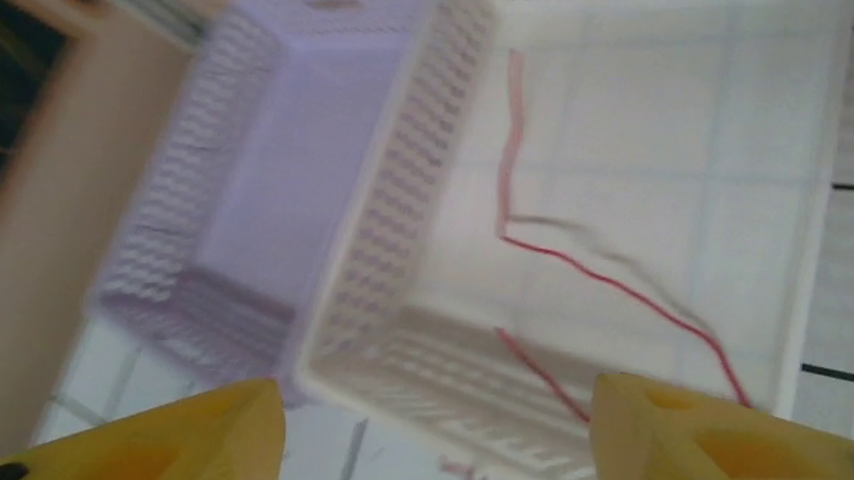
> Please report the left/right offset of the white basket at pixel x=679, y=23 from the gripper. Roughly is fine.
Right 17 cm
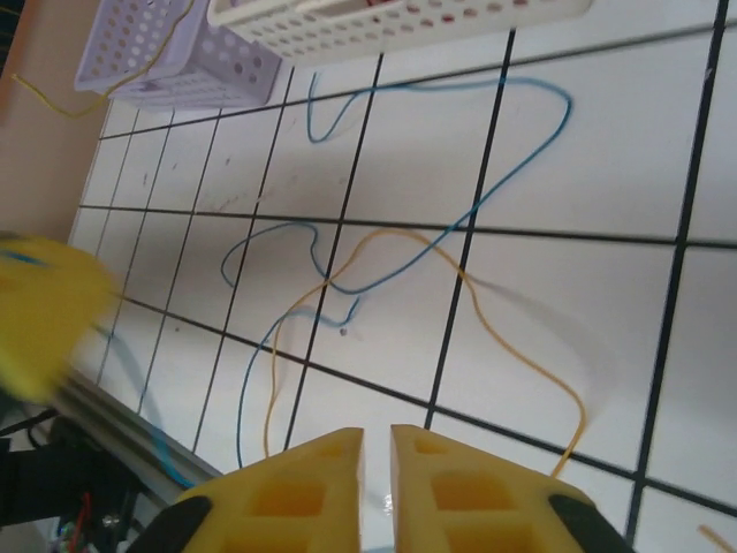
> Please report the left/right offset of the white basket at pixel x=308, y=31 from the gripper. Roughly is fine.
Left 5 cm
